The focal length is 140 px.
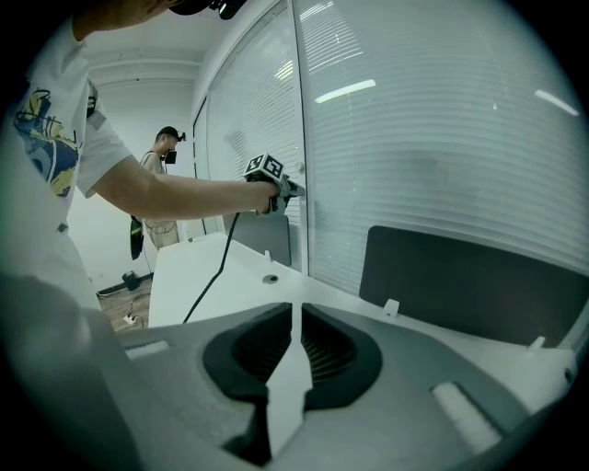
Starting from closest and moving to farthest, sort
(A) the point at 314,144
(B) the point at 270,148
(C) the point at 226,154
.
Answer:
1. (A) the point at 314,144
2. (B) the point at 270,148
3. (C) the point at 226,154

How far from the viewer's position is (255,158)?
33.6cm

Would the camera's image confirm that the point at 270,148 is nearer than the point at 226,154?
Yes

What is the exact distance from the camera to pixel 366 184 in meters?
0.342

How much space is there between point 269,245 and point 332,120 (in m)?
0.574

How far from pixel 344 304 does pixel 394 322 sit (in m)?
0.156

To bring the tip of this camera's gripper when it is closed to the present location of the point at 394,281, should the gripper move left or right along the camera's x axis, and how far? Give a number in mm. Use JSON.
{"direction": "right", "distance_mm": 268}

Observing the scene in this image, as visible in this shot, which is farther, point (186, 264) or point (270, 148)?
point (186, 264)

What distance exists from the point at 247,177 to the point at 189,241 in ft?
3.403

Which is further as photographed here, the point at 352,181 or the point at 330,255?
the point at 330,255

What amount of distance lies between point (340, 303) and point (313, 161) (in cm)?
47.2

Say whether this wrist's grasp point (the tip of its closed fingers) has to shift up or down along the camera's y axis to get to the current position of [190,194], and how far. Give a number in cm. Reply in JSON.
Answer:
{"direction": "up", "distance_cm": 13.2}

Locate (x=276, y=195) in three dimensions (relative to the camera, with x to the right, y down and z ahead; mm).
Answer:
(-49, -106, 356)

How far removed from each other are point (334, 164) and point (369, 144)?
11.6cm

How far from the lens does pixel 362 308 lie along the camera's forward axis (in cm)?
36.7

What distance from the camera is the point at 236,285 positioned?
521 millimetres

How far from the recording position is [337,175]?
39.2cm

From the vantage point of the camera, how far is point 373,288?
35.8cm

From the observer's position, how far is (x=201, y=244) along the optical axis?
1.000 metres

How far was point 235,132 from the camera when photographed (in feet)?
2.357

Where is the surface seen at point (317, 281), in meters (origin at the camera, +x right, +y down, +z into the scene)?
(0.088, 0.180, 0.520)

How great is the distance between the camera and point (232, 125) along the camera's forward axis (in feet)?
2.379

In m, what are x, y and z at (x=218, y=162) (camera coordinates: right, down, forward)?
(-0.633, -0.607, 0.986)

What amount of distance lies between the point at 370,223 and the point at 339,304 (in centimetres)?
26.5

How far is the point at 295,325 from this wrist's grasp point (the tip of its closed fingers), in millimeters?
282

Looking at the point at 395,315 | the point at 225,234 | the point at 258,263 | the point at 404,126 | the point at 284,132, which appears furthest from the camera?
the point at 225,234

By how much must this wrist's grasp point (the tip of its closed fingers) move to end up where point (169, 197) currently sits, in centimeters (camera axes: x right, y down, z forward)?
(-22.7, -12.5, 9.6)
